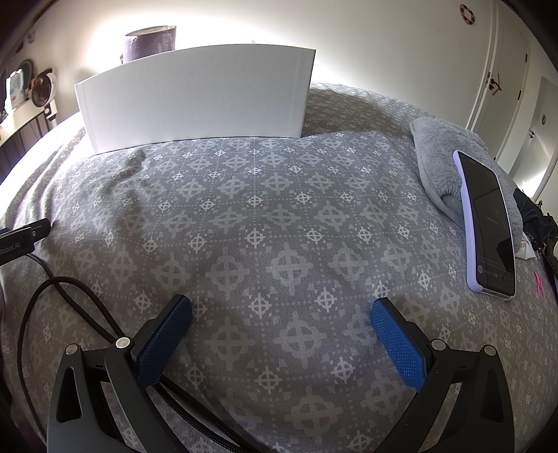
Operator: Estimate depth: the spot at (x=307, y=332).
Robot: 10.0 cm
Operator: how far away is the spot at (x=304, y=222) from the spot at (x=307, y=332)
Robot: 7.4 cm
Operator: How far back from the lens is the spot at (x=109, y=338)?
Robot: 7.9 cm
